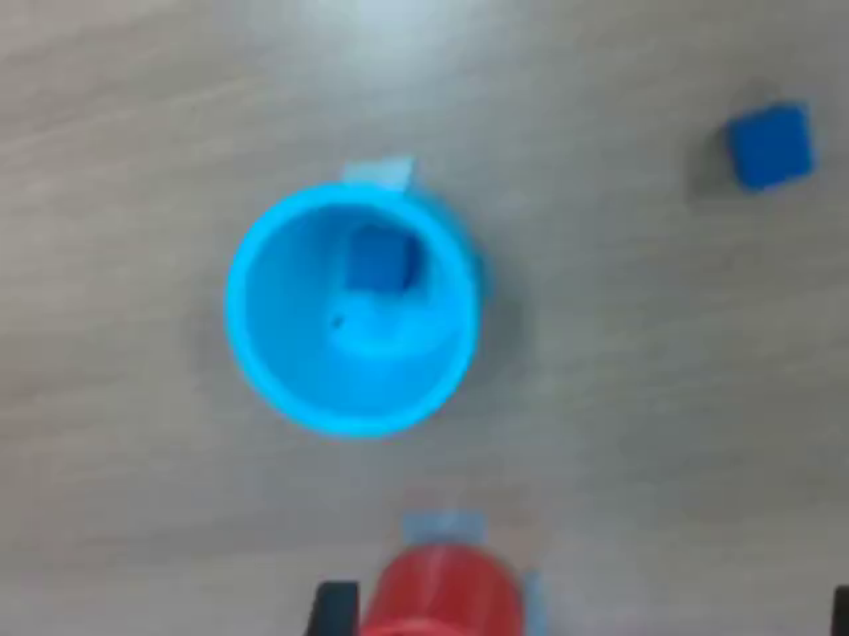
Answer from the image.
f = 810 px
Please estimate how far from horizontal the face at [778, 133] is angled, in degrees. ~2°
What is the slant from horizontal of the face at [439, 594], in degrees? ~82°
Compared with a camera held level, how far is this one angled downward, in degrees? ~70°
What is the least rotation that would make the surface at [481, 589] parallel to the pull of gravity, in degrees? ~5°
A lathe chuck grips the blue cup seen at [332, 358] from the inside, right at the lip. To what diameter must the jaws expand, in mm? ~93 millimetres
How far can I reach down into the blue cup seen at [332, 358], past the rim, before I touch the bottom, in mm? ~70 millimetres
